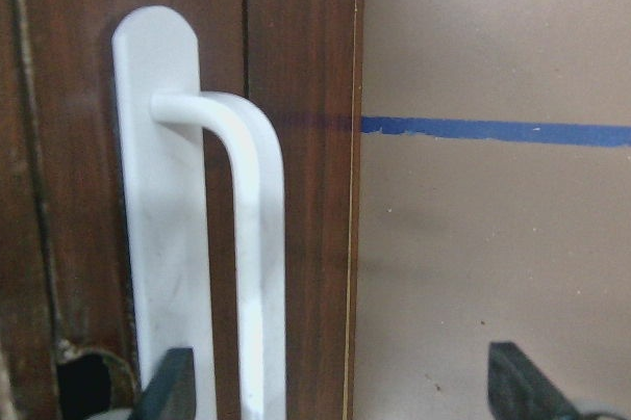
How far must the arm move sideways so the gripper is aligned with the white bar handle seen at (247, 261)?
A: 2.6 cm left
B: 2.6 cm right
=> A
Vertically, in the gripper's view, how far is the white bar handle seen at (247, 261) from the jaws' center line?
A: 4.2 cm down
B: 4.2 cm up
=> B
